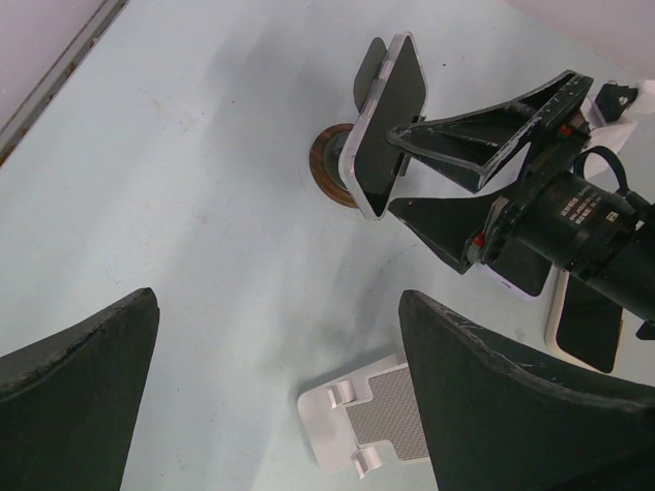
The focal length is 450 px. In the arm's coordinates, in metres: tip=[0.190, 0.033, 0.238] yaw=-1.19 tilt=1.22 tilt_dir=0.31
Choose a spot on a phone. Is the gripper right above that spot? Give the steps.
Phone: pixel (374, 162)
Where the gripper would land: (218, 362)
Error right in the image ≈ 0.103 m
Error up in the image ≈ 0.140 m
Image right, in the arm's axes = (cos(yaw), sin(yaw)) = (cos(-1.19), sin(-1.19)) = (0.372, -0.928)
Image up, in the arm's axes = (-sin(yaw), cos(yaw)) = (0.928, 0.372)
Move = error right × image right + error up × image up = 0.103 × (0.372, -0.928) + 0.140 × (0.928, 0.372) = (0.168, -0.044) m
New position = tip + move = (0.190, 0.033) + (0.168, -0.044) = (0.358, -0.011) m
Length of the move = √(0.168² + (-0.044)²) = 0.174 m
Lined up (within 0.02 m)? 0.174 ≥ 0.02, so no
